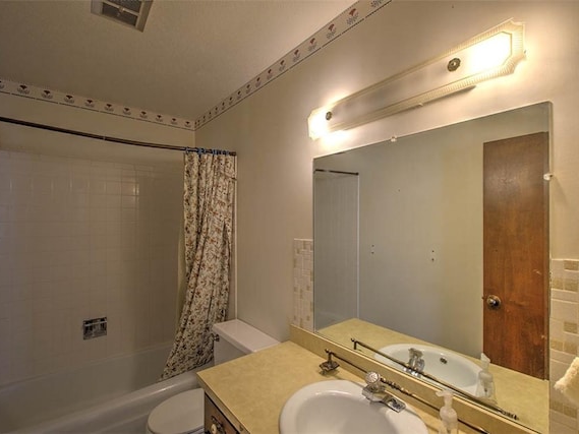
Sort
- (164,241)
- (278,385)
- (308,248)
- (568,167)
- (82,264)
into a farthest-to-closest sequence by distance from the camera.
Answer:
(164,241)
(82,264)
(308,248)
(278,385)
(568,167)

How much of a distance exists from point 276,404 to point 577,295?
0.89 meters

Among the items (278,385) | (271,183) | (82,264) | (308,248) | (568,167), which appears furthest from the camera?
(82,264)

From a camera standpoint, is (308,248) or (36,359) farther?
(36,359)

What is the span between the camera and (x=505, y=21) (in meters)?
0.77

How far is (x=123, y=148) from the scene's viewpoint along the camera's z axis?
2297 millimetres

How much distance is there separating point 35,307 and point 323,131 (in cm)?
234

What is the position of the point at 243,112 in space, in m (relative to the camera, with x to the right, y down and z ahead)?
(-0.32, -0.73, 1.91)

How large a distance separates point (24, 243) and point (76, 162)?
2.22 ft

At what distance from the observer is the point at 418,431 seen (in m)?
0.77

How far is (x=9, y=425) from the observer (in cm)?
173

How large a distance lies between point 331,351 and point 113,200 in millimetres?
2075

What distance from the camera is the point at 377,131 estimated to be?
111cm

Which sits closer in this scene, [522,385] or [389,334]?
[522,385]

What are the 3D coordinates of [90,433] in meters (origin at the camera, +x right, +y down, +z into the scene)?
(-0.99, 1.08, 1.34)

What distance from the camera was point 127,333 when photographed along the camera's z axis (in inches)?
90.4

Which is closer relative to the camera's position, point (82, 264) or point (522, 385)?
point (522, 385)

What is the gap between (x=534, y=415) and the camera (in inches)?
27.8

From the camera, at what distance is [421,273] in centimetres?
102

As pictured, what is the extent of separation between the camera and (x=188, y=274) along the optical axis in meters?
1.90

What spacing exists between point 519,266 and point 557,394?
12.1 inches

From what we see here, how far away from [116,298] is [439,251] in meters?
2.42

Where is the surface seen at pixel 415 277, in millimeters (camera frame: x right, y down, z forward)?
(476, 231, 1040)
